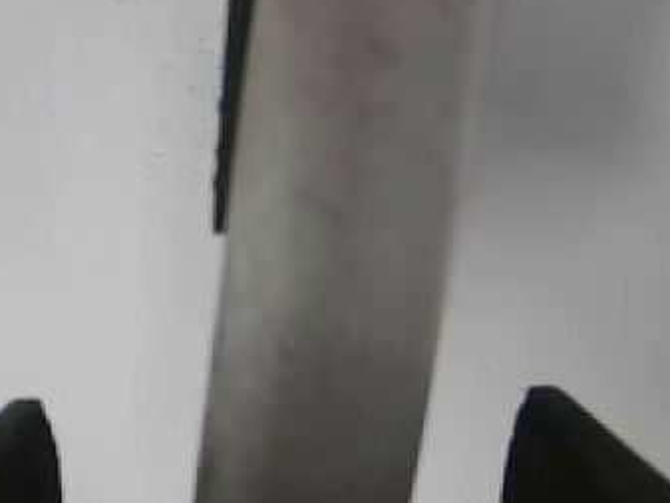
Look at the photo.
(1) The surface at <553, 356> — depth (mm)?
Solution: approximately 258 mm
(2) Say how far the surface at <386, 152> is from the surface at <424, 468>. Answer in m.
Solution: approximately 0.221 m
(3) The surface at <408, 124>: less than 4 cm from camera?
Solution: no
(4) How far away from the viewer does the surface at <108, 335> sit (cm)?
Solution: approximately 24.4 cm
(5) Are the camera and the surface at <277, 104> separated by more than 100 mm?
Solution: no
